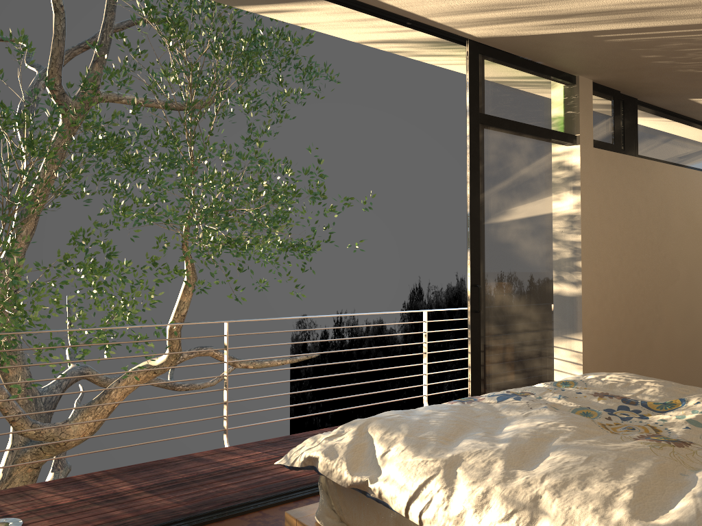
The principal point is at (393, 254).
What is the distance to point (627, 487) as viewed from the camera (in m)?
1.33

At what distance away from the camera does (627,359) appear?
4.61 meters

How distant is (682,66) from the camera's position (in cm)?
380

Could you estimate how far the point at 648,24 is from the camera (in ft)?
10.0

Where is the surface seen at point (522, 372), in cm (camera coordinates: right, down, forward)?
(83, 77, 390)

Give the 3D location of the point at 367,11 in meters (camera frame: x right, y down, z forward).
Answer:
(-0.14, -1.31, 3.28)

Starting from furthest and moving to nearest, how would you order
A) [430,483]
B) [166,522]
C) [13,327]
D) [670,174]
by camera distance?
[670,174], [13,327], [166,522], [430,483]

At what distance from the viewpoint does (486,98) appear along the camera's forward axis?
3.75 metres

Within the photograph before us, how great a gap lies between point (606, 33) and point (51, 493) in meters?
3.67

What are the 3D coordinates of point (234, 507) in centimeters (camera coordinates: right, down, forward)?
(-72, 115, 274)

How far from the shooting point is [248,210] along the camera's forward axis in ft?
23.1

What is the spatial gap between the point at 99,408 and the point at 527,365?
783 cm

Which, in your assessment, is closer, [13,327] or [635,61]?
[635,61]

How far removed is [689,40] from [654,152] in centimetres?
198

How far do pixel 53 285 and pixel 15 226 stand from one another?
84 centimetres

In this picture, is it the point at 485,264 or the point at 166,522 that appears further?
the point at 485,264

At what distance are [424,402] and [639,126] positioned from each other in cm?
286

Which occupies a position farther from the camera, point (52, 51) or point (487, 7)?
point (52, 51)

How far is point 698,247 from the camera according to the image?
5.38 metres

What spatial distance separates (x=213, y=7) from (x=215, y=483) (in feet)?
19.3

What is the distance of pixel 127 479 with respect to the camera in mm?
3120

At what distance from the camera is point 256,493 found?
9.56 feet

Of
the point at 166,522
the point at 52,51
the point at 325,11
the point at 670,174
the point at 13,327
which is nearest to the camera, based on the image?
the point at 166,522
